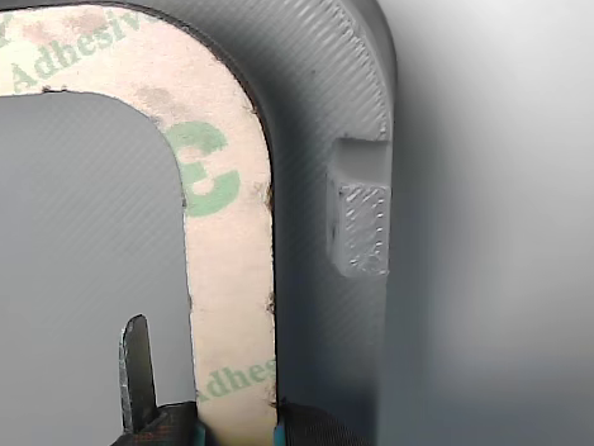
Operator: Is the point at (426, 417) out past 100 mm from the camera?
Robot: yes
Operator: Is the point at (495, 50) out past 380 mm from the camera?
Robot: no
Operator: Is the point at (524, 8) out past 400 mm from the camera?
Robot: no
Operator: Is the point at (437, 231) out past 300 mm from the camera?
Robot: no
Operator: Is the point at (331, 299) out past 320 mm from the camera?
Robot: no
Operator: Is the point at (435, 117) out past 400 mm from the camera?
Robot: no
